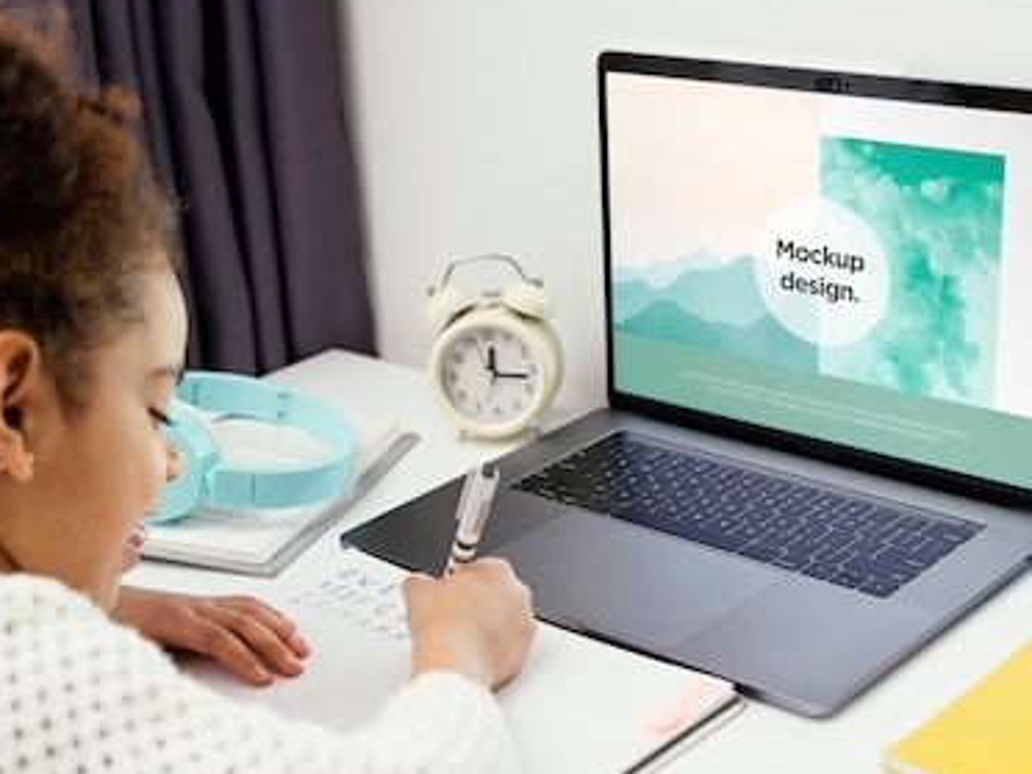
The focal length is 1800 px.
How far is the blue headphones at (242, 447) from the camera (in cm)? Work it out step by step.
Edge pixels: (166, 432), (357, 432)
Actual size ≈ 12.7 cm
Size in the image = 357 - 166 = 191 px
Depth = focal length × actual size / size in the image = 1800 × 12.7 / 191 = 119.7 cm
